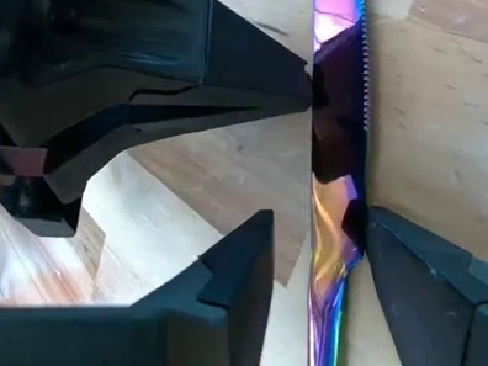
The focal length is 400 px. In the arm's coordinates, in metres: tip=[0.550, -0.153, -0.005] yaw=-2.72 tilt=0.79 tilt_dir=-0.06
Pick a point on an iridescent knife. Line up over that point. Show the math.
Iridescent knife: at (340, 120)
Where the gripper would land: (328, 229)
Error right in the picture ≈ 0.003 m
Error up in the picture ≈ 0.031 m
Picture right, in the arm's axes = (cos(yaw), sin(yaw)) = (cos(-2.72), sin(-2.72)) = (-0.912, -0.409)
Picture up, in the arm's axes = (-sin(yaw), cos(yaw)) = (0.409, -0.912)
Move = error right * picture right + error up * picture up = 0.003 * (-0.912, -0.409) + 0.031 * (0.409, -0.912) = (0.010, -0.029) m
Goal = tip + move = (0.550, -0.153) + (0.010, -0.029) = (0.560, -0.182) m
Length of the move = sqrt(0.010^2 + (-0.029)^2) = 0.031 m
Lined up before moving (within 0.02 m)? 0.031 >= 0.02, so no
